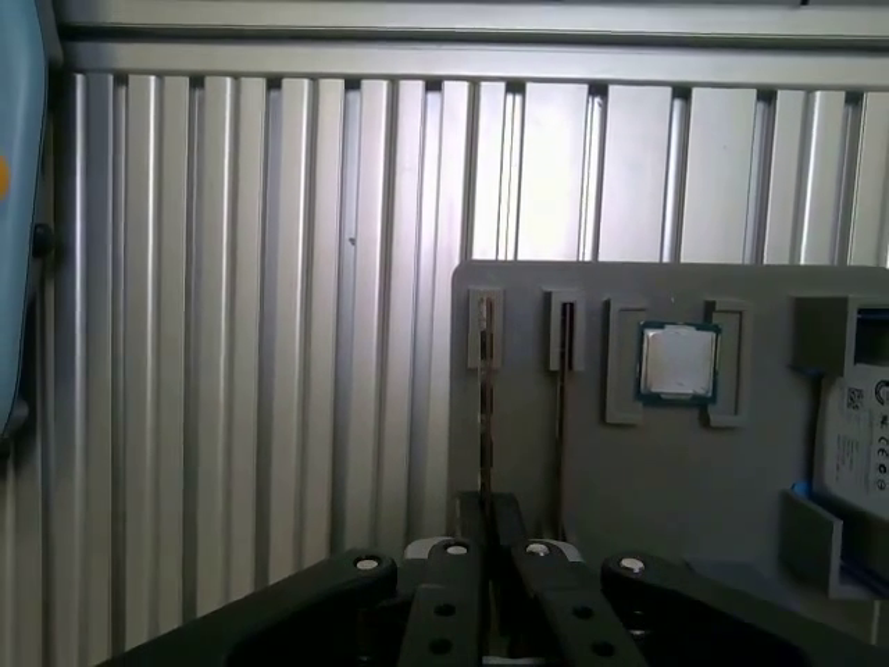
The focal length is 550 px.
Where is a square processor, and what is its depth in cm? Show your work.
Position in the image: (677, 353)
Edges: (676, 403), (680, 323)
Span in pixels = sqrt((680 - 676)^2 + (403 - 323)^2) = 80 px
True span ≈ 3.7 cm
Depth = focal length * true span / span in pixels = 550 * 3.7 / 80 = 25.4 cm
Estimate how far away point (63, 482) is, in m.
0.290
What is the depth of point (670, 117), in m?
0.261
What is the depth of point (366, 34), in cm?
26.8
